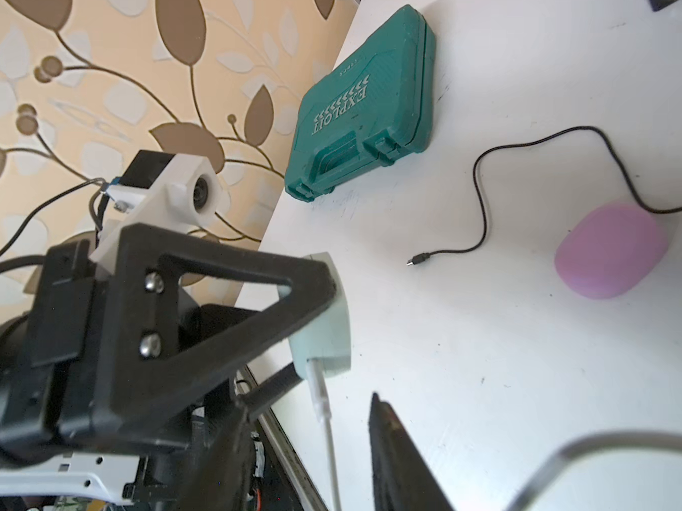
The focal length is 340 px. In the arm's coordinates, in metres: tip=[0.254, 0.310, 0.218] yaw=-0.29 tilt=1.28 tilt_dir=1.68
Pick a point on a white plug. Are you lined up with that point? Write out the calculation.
White plug: at (318, 388)
Going straight down, the gripper lands at: (587, 463)
Offset right in the image ≈ -0.023 m
Offset up in the image ≈ 0.017 m
Image right, in the arm's axes = (cos(yaw), sin(yaw)) = (cos(-0.29), sin(-0.29)) = (0.958, -0.286)
Image up, in the arm's axes = (-sin(yaw), cos(yaw)) = (0.286, 0.958)
Move = offset right × image right + offset up × image up = -0.023 × (0.958, -0.286) + 0.017 × (0.286, 0.958) = (-0.017, 0.023) m
New position = tip + move = (0.254, 0.310) + (-0.017, 0.023) = (0.237, 0.333) m
Length of the move = √((-0.017)² + 0.023²) = 0.029 m
Lined up (within 0.02 m)? 0.029 ≥ 0.02, so no
